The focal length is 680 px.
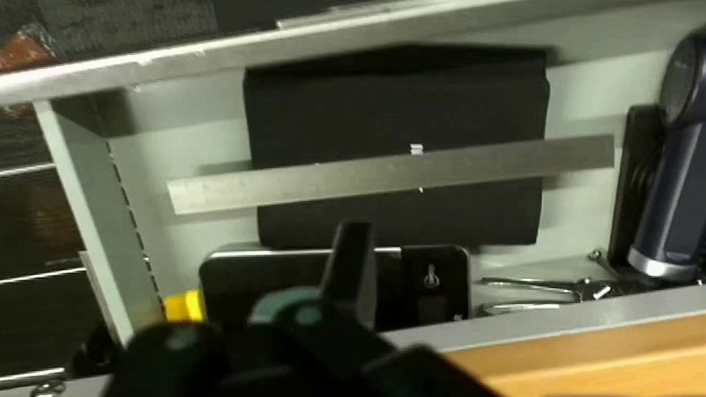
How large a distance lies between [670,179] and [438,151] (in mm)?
170

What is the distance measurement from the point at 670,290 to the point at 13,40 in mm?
1308

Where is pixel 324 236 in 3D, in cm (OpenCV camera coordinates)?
(-2.0, 2.8, 51.8)

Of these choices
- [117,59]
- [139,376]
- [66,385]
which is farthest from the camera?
[66,385]

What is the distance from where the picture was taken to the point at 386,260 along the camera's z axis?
1.716 ft

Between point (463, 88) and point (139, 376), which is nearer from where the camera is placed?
point (139, 376)

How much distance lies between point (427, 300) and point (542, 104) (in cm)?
17.6

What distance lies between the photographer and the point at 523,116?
18.33 inches

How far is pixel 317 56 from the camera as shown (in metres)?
0.44

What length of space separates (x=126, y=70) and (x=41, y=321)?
11.12 inches

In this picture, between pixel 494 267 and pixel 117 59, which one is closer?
pixel 117 59

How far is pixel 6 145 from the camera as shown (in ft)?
4.78

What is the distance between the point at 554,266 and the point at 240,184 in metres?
0.26

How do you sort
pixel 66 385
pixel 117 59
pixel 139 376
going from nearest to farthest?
pixel 139 376 < pixel 117 59 < pixel 66 385

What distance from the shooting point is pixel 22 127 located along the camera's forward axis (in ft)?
4.73

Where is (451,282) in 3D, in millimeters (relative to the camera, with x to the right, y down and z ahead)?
(77, 66, 525)

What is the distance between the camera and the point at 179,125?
0.52m

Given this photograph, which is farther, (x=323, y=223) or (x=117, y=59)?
(x=323, y=223)

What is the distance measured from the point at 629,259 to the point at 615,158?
3.48 inches

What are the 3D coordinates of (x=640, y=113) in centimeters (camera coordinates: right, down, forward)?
(21.3, -6.4, 48.8)

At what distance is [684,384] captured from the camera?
1.253 feet

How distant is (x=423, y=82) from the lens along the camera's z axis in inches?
18.28

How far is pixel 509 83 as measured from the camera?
1.506 ft
